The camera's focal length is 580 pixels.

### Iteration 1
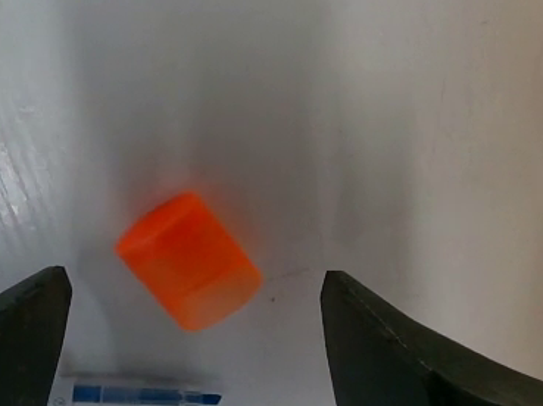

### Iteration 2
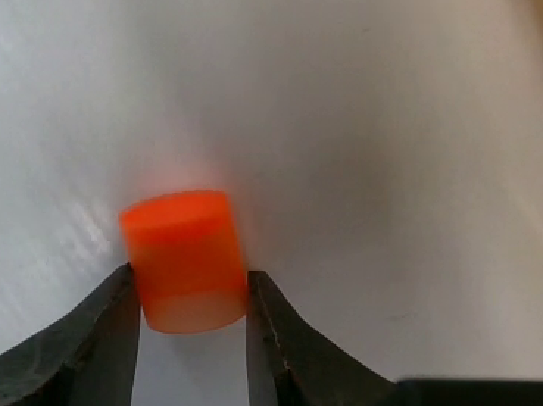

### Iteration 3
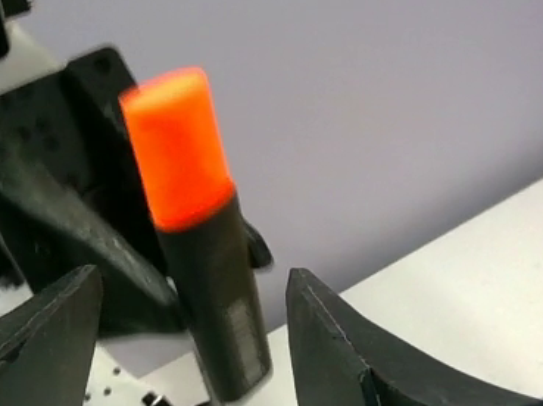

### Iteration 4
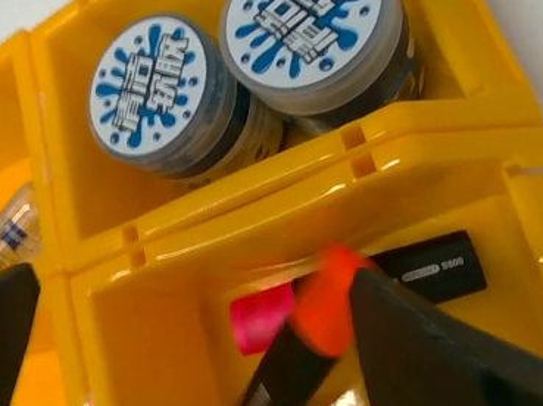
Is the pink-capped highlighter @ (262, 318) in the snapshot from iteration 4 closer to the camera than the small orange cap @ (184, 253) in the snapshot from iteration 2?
nope
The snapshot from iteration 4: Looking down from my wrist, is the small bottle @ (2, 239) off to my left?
yep
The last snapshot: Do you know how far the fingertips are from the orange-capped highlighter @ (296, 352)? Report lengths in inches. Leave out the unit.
3.5
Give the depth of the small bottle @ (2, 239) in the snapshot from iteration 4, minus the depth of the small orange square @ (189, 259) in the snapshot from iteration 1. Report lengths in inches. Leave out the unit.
6.7
